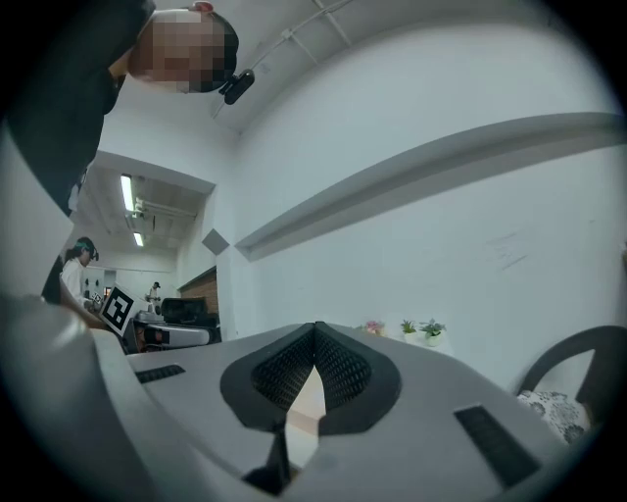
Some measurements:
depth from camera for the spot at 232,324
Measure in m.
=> 1.051 meters
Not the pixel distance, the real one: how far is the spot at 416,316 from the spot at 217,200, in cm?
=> 165.7 centimeters
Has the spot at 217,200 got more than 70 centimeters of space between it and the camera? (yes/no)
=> yes
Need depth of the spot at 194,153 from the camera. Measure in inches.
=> 43.8 inches
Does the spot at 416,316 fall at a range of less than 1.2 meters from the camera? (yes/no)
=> yes
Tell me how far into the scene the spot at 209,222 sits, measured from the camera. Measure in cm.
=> 121.9 centimeters
